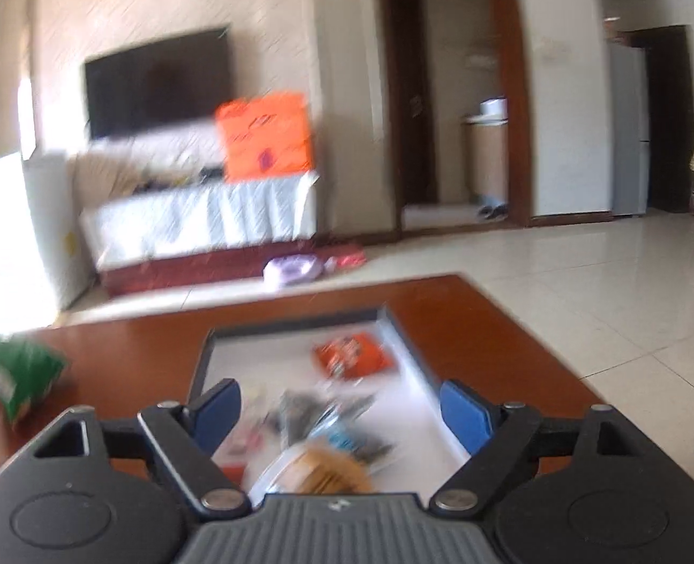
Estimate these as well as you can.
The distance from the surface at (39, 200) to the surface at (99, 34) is 1.19 metres.
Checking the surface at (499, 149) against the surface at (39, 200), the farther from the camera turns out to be the surface at (499, 149).
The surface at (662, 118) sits 3.21 metres from the camera.
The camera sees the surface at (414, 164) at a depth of 3.80 metres.
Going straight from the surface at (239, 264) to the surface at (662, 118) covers 4.70 metres.
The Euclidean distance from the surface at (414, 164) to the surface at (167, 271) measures 2.69 metres.
